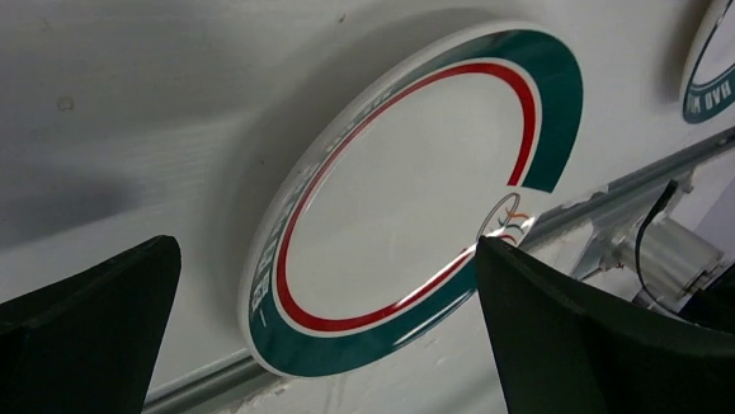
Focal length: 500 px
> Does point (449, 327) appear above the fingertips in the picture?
No.
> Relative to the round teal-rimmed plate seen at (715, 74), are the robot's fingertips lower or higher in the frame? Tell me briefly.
In the frame, the robot's fingertips appear lower than the round teal-rimmed plate seen at (715, 74).
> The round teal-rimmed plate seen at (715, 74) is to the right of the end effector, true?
Yes
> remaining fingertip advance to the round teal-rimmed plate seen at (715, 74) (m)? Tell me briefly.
Estimated 0.234 m.
